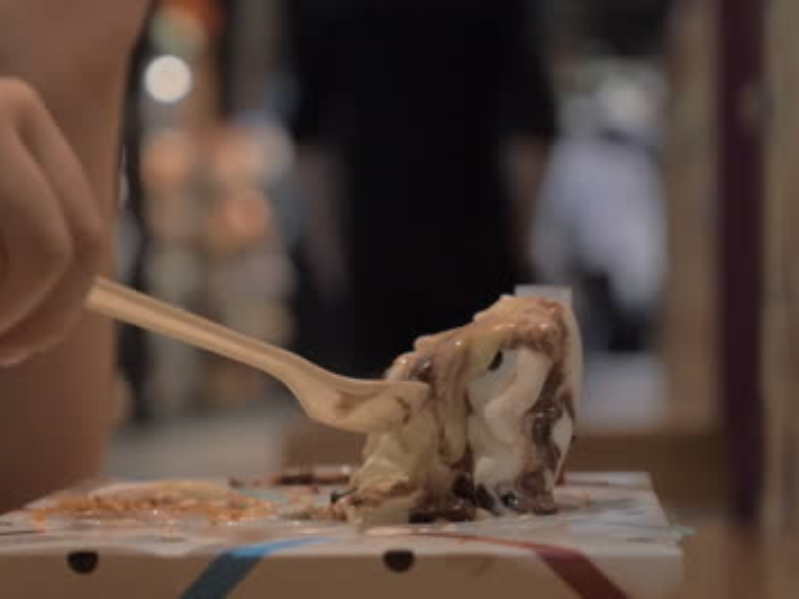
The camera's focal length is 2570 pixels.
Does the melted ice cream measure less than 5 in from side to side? yes
